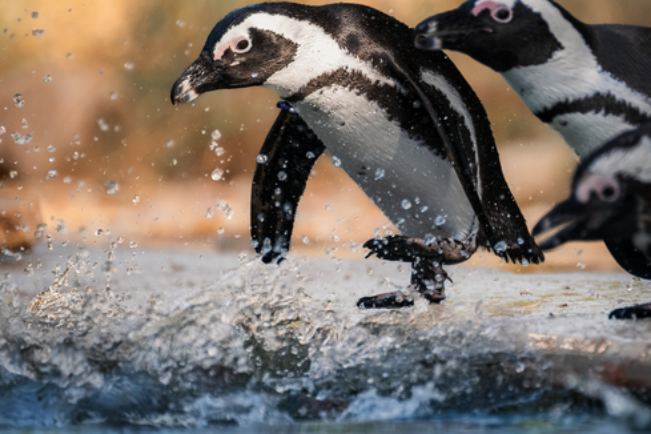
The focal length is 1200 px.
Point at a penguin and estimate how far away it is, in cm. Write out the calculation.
Location: (366, 136)
Endpoints: (225, 16), (539, 261)
Span in pixels = √((539 − 225)² + (261 − 16)²) = 398 px
True span ≈ 36.0 cm
Distance from the camera = focal length × true span ÷ span in pixels = 1200 × 36.0 ÷ 398 = 108.5 cm
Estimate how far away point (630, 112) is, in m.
0.964
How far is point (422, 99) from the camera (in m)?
1.064
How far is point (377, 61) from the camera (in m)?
1.080
